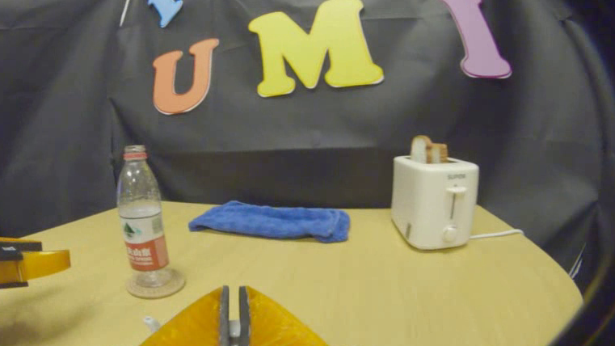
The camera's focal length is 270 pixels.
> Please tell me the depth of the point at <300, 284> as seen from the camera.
342 mm
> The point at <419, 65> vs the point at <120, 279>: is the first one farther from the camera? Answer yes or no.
Yes
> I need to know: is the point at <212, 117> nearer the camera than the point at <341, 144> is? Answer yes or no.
No
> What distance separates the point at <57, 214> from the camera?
695 mm
